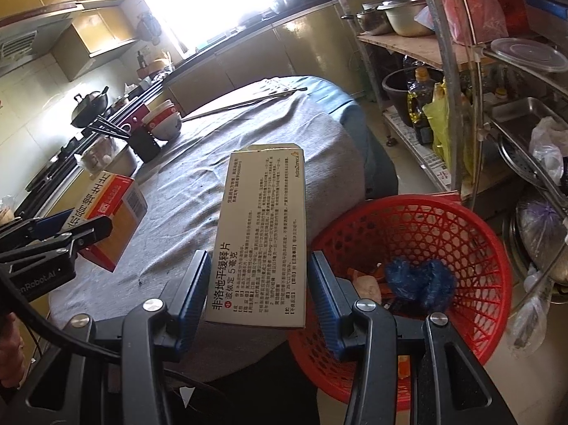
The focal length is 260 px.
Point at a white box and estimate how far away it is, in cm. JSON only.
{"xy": [261, 241], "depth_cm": 12.2}
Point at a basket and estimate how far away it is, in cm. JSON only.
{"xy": [472, 228], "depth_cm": 20.5}
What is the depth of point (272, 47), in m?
1.474
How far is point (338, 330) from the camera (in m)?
0.069
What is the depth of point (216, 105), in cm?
82.9
